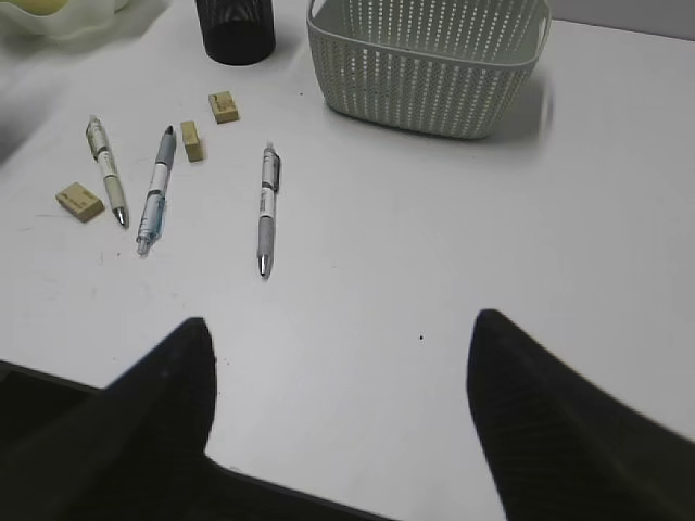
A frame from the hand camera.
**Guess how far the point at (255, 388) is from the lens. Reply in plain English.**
0.346 m, roughly.

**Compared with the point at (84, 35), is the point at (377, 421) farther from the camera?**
no

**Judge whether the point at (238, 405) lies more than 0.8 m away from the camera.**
no

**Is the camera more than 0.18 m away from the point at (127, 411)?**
no

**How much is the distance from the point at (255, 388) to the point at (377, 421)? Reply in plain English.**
Straight line: 0.081 m.

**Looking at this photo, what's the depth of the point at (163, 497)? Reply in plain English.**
Roughly 0.090 m from the viewpoint.

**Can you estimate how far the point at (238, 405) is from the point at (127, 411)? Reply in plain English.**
About 0.274 m.

